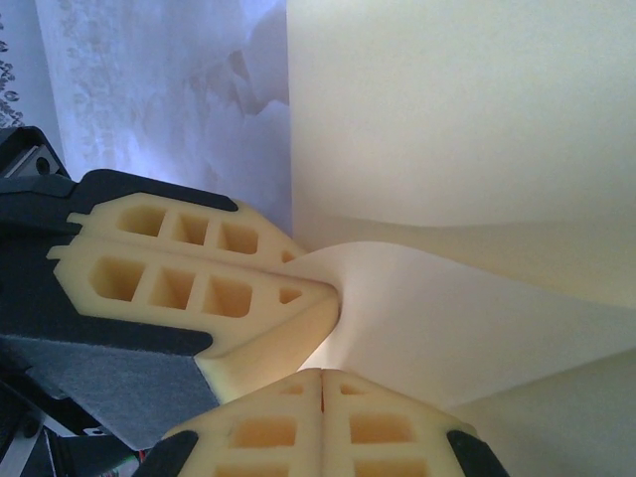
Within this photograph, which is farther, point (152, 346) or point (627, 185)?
point (152, 346)

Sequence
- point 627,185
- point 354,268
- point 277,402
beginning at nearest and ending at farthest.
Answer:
point 627,185 → point 277,402 → point 354,268

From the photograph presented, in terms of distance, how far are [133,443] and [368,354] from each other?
6.8cm

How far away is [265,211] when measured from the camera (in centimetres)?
13.0

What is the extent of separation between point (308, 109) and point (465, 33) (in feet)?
0.15

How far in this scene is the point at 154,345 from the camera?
75mm

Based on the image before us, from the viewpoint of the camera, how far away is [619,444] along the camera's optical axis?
0.06m

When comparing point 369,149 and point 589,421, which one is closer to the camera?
point 589,421

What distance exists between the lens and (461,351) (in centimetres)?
7.8

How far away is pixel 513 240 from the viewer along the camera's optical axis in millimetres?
67

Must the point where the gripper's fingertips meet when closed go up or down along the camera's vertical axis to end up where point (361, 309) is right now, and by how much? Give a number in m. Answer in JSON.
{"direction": "up", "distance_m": 0.019}

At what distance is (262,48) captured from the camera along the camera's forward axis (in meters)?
0.11

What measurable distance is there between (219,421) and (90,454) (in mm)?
382

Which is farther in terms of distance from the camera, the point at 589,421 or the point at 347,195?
the point at 347,195

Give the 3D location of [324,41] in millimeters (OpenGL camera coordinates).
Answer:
(2, 48, -93)

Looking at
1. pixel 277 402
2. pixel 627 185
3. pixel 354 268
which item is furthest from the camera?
pixel 354 268

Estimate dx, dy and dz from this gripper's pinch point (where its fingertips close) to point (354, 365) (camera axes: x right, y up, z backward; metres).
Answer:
(0.009, 0.003, -0.010)

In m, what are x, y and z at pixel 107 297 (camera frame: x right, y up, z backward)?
(-0.047, -0.012, -0.087)

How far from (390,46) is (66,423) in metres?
0.13

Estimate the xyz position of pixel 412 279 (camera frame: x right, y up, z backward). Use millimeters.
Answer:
(20, -8, -84)

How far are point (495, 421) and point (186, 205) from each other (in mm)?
88

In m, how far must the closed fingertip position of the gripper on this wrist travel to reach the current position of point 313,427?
0.03

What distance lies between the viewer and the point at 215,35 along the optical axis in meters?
0.14

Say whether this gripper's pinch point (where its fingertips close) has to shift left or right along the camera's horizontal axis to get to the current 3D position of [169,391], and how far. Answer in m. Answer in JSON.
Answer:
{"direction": "left", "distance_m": 0.033}

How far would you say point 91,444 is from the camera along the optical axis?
35.7 cm

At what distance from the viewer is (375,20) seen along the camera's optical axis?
0.264ft

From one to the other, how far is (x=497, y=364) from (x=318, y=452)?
0.04 m
